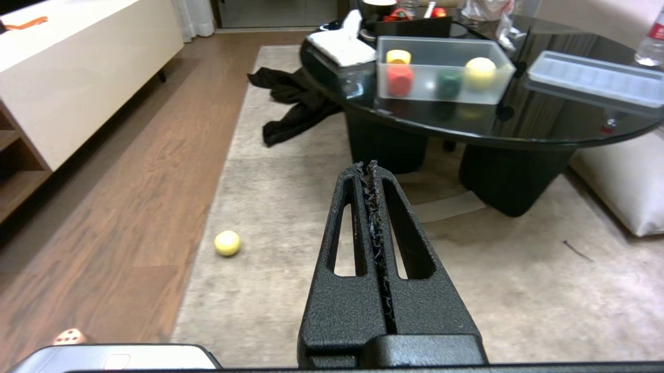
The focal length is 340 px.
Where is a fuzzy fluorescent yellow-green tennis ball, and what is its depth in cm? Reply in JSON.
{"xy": [226, 240], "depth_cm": 89.6}
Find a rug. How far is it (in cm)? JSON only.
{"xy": [566, 306], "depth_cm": 80.0}
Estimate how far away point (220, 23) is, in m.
2.58
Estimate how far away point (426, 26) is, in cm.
85.2
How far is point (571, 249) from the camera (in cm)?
93.2
